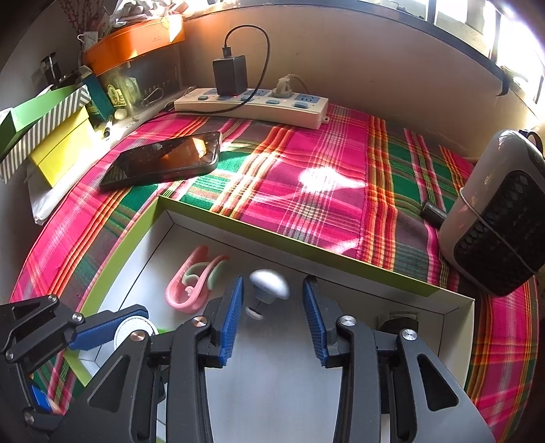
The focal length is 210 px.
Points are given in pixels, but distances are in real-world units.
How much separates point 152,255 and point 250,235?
0.283ft

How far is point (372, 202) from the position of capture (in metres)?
0.179

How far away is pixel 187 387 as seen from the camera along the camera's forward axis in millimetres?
45

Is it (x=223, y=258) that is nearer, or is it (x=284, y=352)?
(x=284, y=352)

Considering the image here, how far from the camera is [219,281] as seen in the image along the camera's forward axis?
138 mm

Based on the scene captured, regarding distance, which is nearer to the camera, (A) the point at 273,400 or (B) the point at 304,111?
(A) the point at 273,400

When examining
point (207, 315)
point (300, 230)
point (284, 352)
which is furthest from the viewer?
point (300, 230)

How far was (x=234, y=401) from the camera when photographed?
9.2cm

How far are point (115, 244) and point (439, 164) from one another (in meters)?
0.421

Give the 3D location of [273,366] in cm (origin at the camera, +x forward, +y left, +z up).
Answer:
(10.6, -0.1, -8.3)

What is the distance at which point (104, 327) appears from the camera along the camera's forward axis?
8.1 centimetres

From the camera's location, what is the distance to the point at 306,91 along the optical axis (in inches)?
13.55

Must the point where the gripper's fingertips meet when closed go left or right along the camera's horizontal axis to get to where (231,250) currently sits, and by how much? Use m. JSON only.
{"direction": "left", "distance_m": 0.030}

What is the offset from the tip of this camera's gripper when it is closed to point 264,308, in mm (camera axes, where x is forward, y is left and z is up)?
(-2, 5, -15)

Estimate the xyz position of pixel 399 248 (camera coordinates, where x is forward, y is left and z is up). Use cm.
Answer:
(15.1, -10.7, -1.7)

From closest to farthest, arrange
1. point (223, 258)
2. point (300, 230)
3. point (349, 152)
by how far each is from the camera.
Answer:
point (223, 258), point (300, 230), point (349, 152)

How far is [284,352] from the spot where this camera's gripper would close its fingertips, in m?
0.043

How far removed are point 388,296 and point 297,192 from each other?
0.116m

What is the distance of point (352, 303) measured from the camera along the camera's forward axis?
0.126 m

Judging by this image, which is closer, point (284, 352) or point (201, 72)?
point (284, 352)

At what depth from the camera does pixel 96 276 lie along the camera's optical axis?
139 mm

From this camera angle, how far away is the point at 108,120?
1.088ft

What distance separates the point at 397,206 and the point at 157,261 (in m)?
0.220

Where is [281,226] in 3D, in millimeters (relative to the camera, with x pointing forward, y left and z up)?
(165, -8, 2)

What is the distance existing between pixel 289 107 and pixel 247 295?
238mm

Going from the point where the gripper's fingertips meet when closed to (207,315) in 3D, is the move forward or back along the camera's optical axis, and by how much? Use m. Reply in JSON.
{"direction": "back", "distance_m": 0.044}

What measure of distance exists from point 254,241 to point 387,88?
1.201 feet
